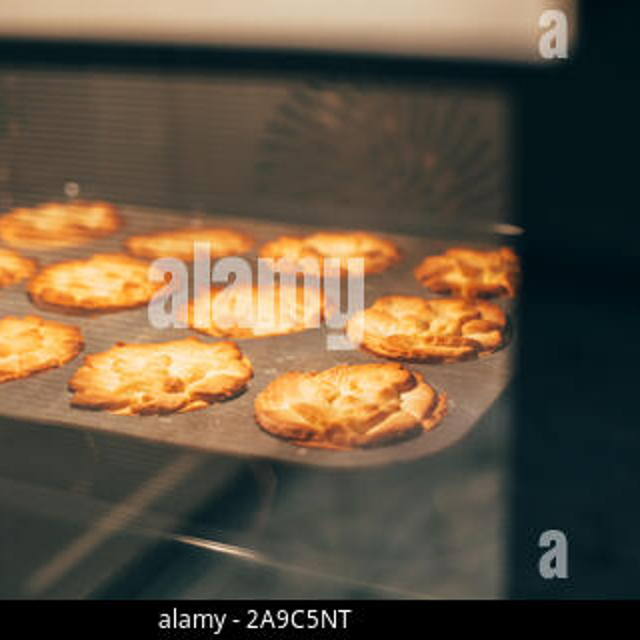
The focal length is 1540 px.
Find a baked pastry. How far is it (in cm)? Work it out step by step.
Location: (349, 407)
Edges: (257, 411), (445, 401)
Apparent size = √((445 - 257)² + (411 - 401)²) = 188 px
True size ≈ 7.4 cm
Distance = focal length × true size / apparent size = 1540 × 7.4 / 188 = 60.6 cm
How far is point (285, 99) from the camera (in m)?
0.648
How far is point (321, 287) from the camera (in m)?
0.707
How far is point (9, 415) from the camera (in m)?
0.624
